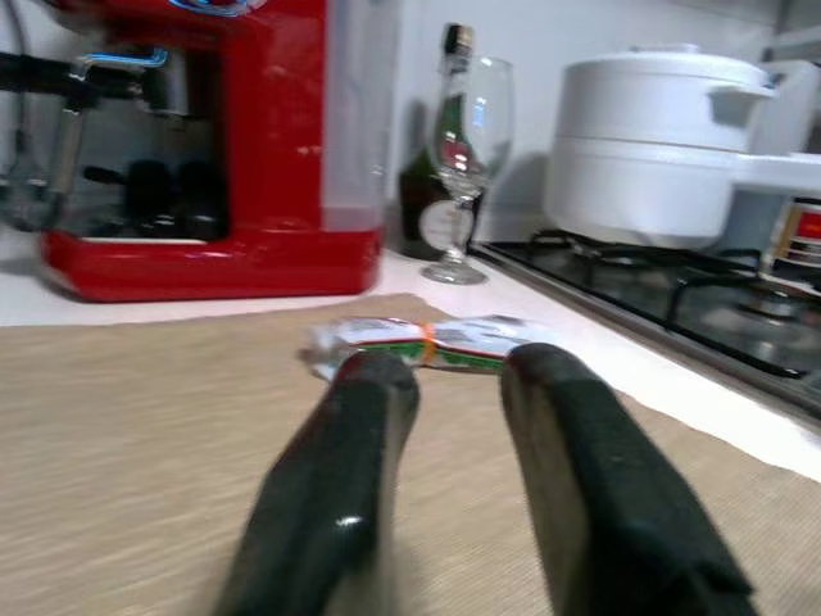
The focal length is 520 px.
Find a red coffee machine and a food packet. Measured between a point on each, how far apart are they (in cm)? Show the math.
Red coffee machine: at (289, 77), depth ≈ 35.3 cm
Food packet: at (475, 345), depth ≈ 29.1 cm
Difference in the image plane ≈ 21.7 cm
Depth difference = 35.3 - 29.1 = 6.2 cm
Total distance = √(difference in the image plane² + depth difference²) = √(21.7² + 6.2²) = 22.6 cm
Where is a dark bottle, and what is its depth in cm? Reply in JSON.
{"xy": [426, 204], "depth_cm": 54.5}
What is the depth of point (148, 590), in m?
0.14
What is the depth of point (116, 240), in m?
0.36
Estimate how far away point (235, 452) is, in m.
0.20
